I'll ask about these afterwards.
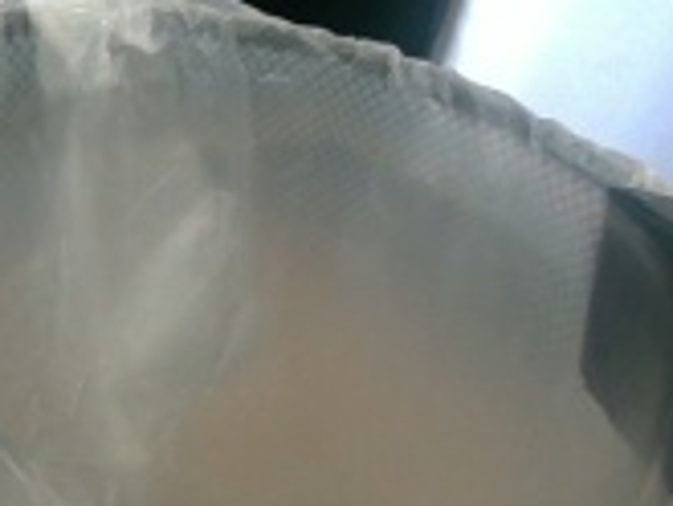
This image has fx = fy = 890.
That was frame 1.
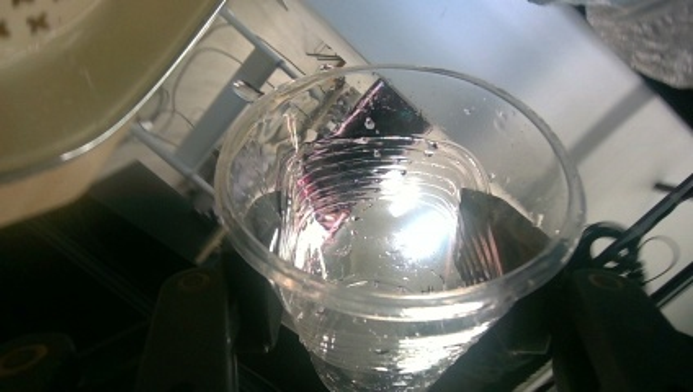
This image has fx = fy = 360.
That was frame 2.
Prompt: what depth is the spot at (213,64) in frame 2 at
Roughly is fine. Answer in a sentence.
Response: The spot at (213,64) in frame 2 lies at roughly 2.0 m from the camera.

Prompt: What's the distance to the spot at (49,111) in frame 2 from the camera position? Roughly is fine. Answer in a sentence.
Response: The spot at (49,111) in frame 2 is at a depth of 0.1 m.

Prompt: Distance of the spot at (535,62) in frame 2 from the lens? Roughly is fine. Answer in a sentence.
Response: In camera coordinates, the spot at (535,62) in frame 2 has a depth of 1.5 m.

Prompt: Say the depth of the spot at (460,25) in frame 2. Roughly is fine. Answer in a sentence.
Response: The camera is separated from the spot at (460,25) in frame 2 by 1.5 m.

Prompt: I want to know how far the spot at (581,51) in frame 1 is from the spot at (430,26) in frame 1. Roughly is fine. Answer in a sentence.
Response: The vector from the spot at (581,51) in frame 1 to the spot at (430,26) in frame 1 has a length of 0.3 m.

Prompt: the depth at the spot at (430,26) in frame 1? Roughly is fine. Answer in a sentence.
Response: The spot at (430,26) in frame 1 has a depth from the camera of 1.9 m.

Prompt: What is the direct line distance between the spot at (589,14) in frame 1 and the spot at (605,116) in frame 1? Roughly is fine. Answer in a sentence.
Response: The direct distance between the spot at (589,14) in frame 1 and the spot at (605,116) in frame 1 works out to 0.2 m.

